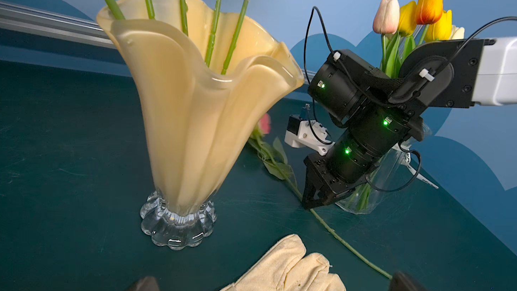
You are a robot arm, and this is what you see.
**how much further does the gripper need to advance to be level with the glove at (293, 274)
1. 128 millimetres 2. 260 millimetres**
1

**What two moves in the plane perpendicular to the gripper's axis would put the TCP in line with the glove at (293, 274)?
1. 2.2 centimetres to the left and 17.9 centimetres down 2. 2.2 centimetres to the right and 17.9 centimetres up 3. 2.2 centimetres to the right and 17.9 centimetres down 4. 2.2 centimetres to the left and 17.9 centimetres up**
3

